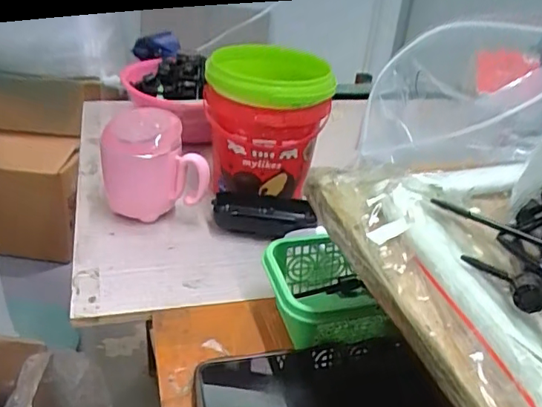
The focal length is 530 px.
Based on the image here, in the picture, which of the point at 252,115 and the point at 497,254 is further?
the point at 252,115

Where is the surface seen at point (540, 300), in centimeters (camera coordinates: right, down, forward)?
(12.2, 4.4, 24.3)

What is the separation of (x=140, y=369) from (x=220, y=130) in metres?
0.907

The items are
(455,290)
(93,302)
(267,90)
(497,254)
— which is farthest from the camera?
(267,90)

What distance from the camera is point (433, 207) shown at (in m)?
0.324

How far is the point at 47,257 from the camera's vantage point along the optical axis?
5.127 ft

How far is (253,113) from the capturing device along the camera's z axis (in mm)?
508

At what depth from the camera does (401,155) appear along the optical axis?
46.2 cm

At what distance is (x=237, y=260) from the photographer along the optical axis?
50.9 centimetres

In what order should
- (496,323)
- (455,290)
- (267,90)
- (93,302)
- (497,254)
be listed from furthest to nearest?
(267,90) > (93,302) > (497,254) > (455,290) > (496,323)

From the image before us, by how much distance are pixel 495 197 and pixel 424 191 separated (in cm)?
6.6

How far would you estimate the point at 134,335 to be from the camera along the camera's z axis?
134.7cm

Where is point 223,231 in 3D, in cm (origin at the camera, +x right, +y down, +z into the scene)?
(-4.9, 2.9, 54.9)

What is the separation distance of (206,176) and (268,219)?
0.257ft

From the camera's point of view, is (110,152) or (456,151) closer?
(456,151)

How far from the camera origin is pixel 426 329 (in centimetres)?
25.7

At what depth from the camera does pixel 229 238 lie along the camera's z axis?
21.33 inches

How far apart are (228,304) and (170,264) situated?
7.9 centimetres

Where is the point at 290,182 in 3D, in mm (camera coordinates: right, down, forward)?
(21, -22, 568)

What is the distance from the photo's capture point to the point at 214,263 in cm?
50.7

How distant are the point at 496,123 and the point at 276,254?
208mm

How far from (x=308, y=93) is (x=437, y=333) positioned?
314 millimetres

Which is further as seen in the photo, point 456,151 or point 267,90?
point 267,90
